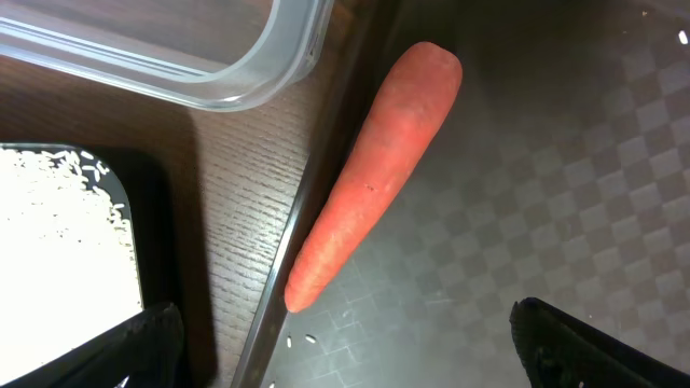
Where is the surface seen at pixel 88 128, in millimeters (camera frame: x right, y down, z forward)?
(-132, -34, 177)

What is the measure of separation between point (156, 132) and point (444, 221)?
15.3cm

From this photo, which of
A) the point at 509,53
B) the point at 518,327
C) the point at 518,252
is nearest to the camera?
the point at 518,327

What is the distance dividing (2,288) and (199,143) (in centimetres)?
14.6

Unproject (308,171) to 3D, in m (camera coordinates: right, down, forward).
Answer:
(-0.020, -0.012, 0.176)

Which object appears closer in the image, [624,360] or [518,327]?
[624,360]

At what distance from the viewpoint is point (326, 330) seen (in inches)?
7.76

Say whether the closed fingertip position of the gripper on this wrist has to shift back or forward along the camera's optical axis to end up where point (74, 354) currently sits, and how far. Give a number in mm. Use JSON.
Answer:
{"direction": "back", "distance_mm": 32}

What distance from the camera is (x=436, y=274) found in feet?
0.606

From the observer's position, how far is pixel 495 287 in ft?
0.605

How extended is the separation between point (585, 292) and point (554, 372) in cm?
13.3

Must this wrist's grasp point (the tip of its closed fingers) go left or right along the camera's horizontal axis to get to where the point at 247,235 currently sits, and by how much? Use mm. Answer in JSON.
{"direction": "left", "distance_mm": 53}

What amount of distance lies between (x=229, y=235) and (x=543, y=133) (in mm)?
166

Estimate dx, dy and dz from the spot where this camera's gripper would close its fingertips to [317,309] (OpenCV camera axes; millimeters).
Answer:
(-16, 30, 100)

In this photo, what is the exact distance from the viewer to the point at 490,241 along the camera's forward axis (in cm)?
17.8

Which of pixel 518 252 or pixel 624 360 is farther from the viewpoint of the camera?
pixel 518 252

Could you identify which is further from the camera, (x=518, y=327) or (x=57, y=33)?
(x=57, y=33)

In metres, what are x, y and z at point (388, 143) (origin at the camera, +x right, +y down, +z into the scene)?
(0.016, -0.021, 0.141)

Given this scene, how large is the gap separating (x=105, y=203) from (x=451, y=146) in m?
0.178

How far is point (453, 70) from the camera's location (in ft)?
0.442

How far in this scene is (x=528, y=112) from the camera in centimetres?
16.2

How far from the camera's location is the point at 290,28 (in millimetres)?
70

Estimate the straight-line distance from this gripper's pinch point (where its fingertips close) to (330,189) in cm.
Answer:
9.0

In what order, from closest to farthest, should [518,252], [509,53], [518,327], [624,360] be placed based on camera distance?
[624,360] < [518,327] < [509,53] < [518,252]

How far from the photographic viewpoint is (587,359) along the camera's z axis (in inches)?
2.62

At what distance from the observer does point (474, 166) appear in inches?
6.70

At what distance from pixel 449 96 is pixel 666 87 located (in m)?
0.106
